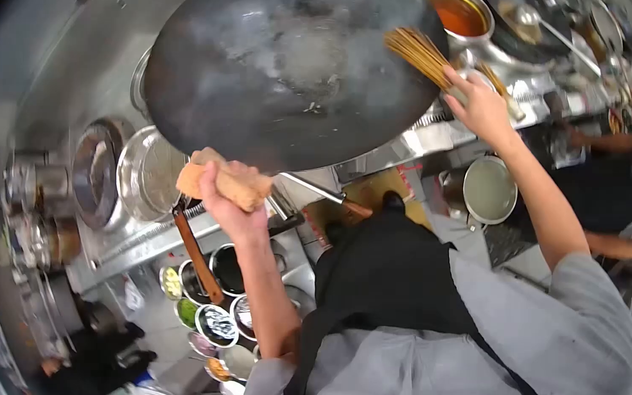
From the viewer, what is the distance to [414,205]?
145.3cm

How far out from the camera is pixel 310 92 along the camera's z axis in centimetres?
67.1

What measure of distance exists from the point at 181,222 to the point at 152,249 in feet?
1.235

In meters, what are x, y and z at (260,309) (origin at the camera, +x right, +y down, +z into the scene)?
(-0.090, 0.170, 0.372)

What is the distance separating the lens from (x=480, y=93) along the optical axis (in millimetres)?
342

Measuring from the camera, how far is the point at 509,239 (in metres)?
1.407

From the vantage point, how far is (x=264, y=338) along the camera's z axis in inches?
14.69

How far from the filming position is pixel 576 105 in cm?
63.4

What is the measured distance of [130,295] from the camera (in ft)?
5.080

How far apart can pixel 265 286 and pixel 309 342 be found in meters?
0.151

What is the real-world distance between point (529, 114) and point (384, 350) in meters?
0.915

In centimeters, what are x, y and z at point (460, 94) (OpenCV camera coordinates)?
(25.4, -19.2, 39.2)

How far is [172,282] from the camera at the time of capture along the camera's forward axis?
0.811 metres

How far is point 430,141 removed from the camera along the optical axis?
2.300 feet

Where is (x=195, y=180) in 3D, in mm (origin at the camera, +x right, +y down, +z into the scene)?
(-167, -26, 334)
